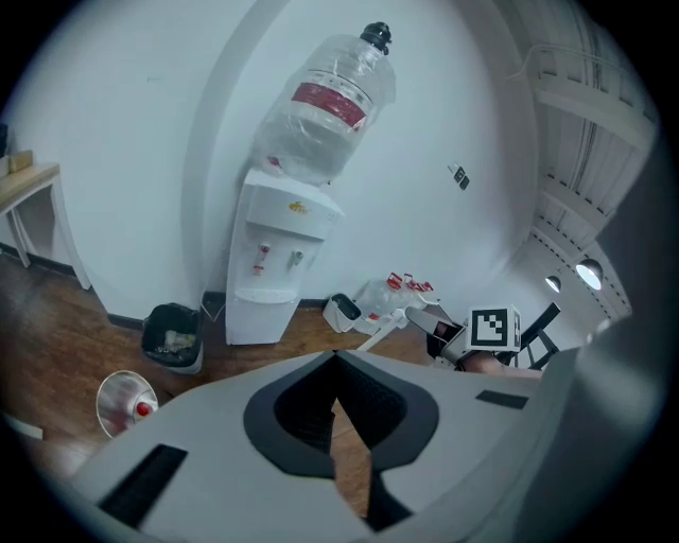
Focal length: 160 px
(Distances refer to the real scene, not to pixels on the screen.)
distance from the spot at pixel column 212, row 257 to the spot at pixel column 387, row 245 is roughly one hundred three centimetres
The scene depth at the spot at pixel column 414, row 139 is sixty-three centimetres.
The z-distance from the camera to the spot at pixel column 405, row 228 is one hundred one centimetres.
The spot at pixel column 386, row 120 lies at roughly fifty-four centimetres from the camera.
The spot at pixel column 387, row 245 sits one hundred five centimetres from the camera.
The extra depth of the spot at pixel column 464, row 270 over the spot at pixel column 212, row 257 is one hundred twenty-seven centimetres.
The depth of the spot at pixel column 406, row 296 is one hundred twenty-three centimetres.
